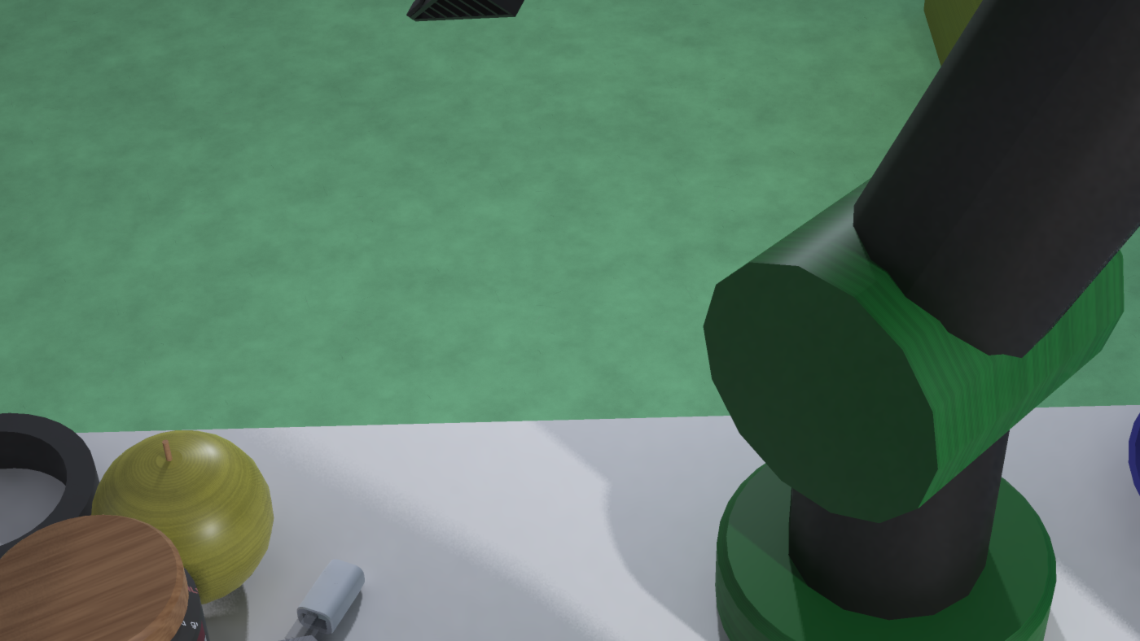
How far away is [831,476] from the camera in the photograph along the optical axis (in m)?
0.670

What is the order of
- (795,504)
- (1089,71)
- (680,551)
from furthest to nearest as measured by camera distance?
(680,551)
(795,504)
(1089,71)

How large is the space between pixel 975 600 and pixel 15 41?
2344mm

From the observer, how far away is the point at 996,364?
2.073 feet

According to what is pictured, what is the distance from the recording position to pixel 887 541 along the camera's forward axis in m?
0.705

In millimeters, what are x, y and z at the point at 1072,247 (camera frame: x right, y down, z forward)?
(159, -23, 577)

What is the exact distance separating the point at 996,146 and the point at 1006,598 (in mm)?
250

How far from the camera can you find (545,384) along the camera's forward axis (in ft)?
7.087

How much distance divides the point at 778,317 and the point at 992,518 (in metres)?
0.150

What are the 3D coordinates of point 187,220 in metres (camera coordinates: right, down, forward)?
(-0.507, -0.133, 2.426)

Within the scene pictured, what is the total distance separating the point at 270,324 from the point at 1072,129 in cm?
179.8

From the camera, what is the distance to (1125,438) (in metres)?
0.858

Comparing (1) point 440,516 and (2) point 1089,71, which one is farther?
(1) point 440,516

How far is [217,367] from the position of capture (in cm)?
219.9

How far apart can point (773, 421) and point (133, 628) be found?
0.241 m

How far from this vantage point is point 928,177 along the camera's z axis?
58.9cm

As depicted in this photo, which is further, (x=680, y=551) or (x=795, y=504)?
(x=680, y=551)

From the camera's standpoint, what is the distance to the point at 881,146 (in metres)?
2.513

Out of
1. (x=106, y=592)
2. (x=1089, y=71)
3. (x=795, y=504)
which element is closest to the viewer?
(x=1089, y=71)

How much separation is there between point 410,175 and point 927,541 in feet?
6.046

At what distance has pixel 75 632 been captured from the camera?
2.047 feet

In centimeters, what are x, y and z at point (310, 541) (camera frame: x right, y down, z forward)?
(-11.6, 9.9, 82.1)

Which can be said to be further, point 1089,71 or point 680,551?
point 680,551
